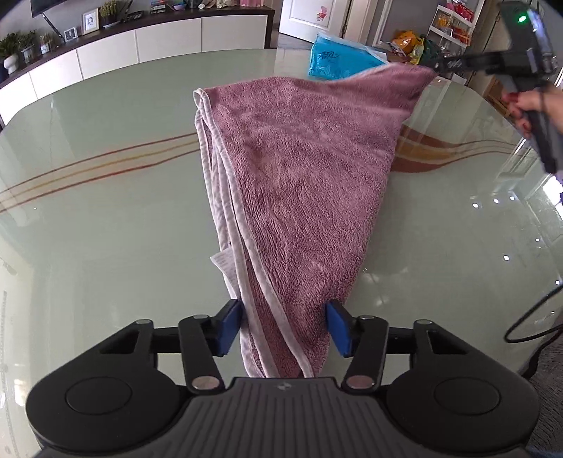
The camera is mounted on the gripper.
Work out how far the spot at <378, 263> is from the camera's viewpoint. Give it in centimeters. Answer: Depth: 23.2 cm.
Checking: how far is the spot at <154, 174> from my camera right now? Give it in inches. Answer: About 10.1 in.
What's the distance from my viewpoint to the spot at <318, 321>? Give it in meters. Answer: Maybe 0.144 m.
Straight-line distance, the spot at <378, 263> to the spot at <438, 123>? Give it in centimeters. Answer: Around 40.4 cm, point to point.
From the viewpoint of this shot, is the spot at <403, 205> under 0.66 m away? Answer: Yes
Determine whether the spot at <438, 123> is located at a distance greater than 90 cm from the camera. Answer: No
